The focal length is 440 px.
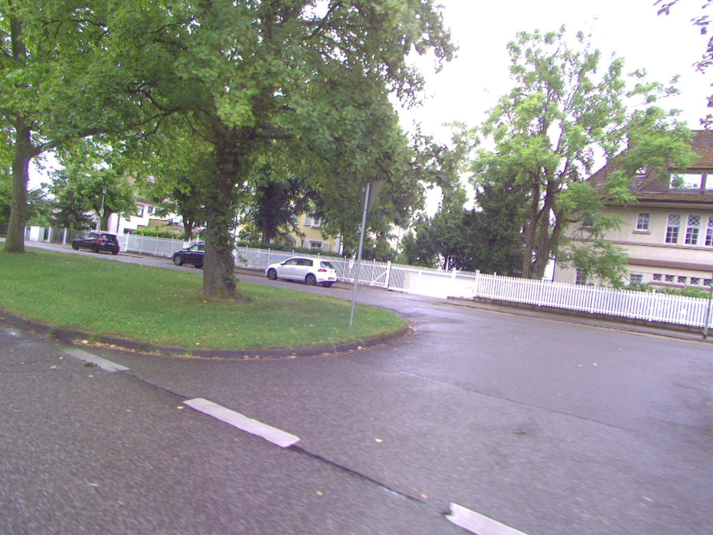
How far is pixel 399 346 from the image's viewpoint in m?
8.76

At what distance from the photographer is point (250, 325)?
8.67 metres

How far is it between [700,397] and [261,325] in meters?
7.69

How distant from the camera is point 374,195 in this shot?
357 inches

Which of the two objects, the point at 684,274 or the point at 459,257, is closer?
the point at 684,274

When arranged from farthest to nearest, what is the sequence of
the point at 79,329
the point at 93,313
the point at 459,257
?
1. the point at 459,257
2. the point at 93,313
3. the point at 79,329

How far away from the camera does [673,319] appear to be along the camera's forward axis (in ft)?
64.2

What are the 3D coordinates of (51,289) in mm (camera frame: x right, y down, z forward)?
(-7360, 511, 10698)

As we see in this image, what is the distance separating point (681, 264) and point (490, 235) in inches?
429

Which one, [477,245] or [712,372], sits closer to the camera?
[712,372]

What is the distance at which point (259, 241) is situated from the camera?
1474 inches

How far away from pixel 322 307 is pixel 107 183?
36052 mm

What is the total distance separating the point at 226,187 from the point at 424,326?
6291 mm

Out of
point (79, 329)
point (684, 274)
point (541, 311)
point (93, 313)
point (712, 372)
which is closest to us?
point (79, 329)

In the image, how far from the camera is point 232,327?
27.4 ft

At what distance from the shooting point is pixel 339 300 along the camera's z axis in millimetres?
15060

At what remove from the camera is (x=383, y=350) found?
8365 millimetres

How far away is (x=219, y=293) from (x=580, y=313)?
1769 cm

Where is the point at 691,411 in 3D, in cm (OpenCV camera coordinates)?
(471, 194, 607)

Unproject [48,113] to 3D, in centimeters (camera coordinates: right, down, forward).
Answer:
(-563, -271, 819)

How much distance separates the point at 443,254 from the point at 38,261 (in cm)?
2926

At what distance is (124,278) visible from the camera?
14.1 m

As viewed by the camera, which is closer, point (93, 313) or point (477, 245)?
point (93, 313)
